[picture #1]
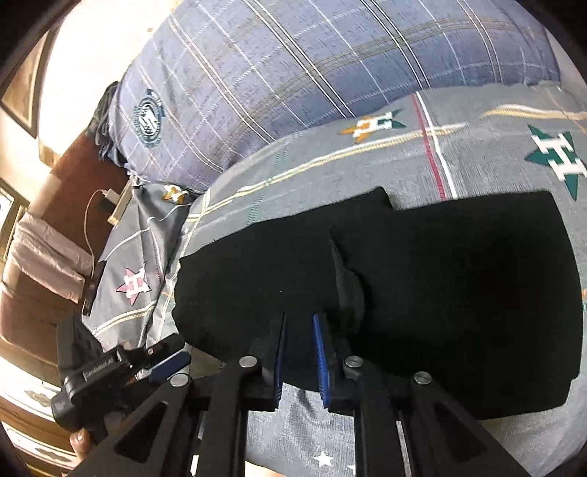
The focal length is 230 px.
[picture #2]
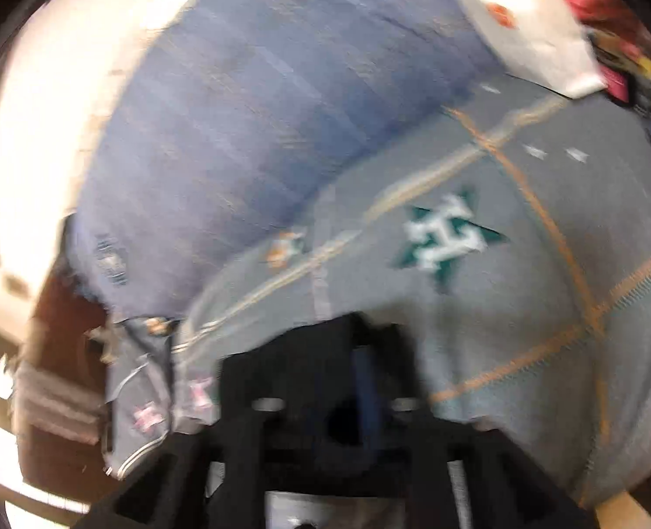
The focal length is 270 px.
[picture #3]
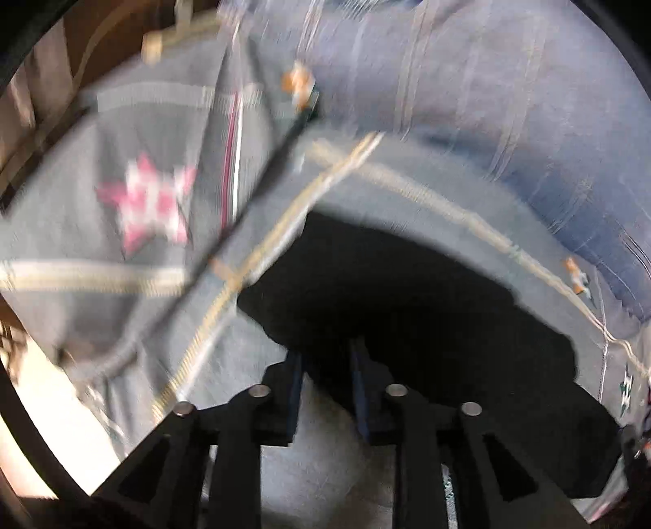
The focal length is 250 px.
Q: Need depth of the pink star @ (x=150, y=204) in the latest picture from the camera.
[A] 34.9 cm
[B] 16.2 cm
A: B
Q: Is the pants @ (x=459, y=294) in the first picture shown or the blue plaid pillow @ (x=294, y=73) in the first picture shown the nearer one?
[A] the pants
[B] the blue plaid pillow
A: A
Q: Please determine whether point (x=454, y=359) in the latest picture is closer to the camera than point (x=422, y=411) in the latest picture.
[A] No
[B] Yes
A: A
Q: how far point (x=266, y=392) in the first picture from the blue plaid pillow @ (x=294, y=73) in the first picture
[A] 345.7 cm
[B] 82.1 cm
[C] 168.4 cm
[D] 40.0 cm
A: D
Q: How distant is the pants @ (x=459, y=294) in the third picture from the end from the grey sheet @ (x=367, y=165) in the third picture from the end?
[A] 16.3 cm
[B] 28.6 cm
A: A
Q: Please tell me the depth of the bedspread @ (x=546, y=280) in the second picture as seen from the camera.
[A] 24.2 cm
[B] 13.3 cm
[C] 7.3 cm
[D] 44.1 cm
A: B
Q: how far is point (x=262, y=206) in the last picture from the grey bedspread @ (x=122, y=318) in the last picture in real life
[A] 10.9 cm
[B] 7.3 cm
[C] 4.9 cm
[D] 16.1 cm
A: D
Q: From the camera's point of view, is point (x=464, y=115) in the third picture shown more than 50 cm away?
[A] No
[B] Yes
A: A
